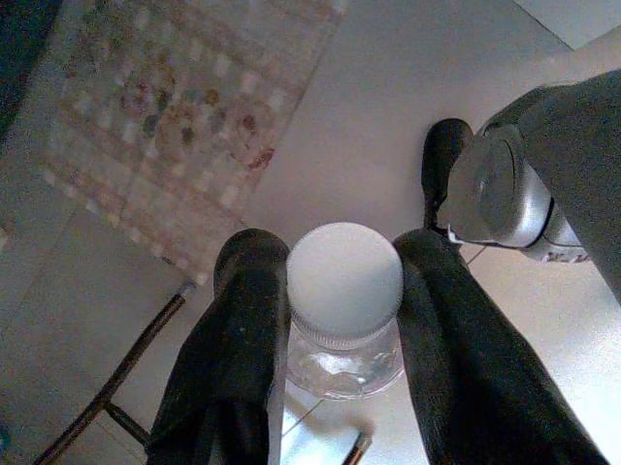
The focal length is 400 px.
Q: Would pixel column 510, row 217 be farther from the viewpoint than pixel column 34, row 167? Yes or no?
A: no
Q: Which is further into the scene, pixel column 276, row 108 or pixel column 147, row 223?
A: pixel column 147, row 223
Q: What is the depth value of pixel column 441, row 107?
A: 0.561 meters
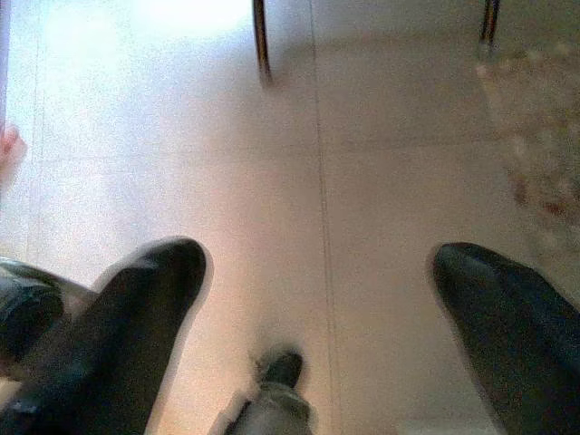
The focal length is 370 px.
Q: Would pixel column 54, row 224 be farther from the viewpoint than pixel column 170, row 257? Yes or no?
A: yes
Q: What is the depth value of pixel column 58, row 80?
A: 0.753 meters
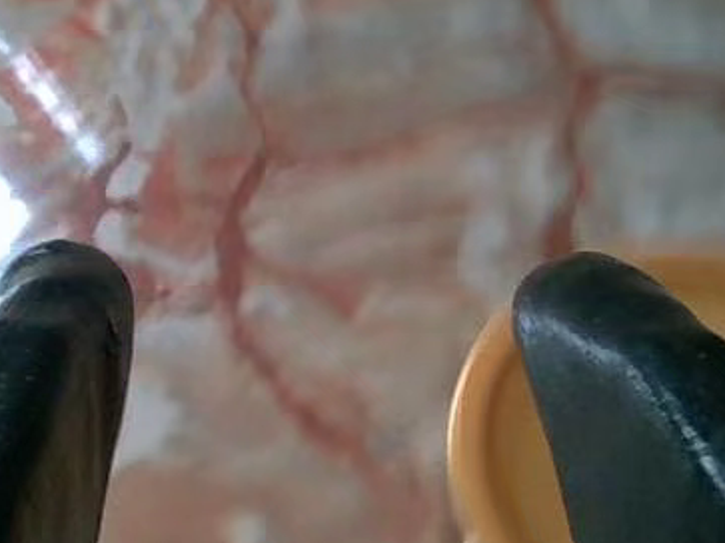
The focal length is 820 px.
Q: What is the depth value of pixel column 534, row 202?
A: 0.337 meters
